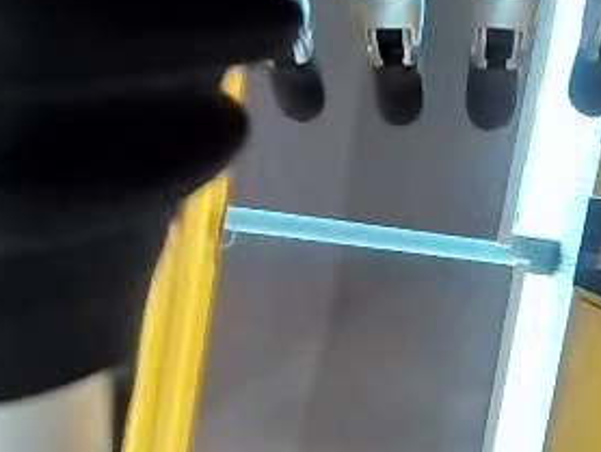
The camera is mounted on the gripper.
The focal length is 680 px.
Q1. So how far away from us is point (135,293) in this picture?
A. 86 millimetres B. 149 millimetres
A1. A. 86 millimetres

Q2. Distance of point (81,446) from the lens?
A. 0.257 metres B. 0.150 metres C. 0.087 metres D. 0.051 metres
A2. C. 0.087 metres

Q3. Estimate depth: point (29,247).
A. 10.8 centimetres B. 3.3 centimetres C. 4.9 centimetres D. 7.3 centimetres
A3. D. 7.3 centimetres

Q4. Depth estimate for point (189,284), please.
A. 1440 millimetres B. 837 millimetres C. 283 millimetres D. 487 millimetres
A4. C. 283 millimetres

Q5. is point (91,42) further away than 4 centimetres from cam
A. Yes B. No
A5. A. Yes

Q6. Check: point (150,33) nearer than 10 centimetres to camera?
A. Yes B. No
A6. A. Yes

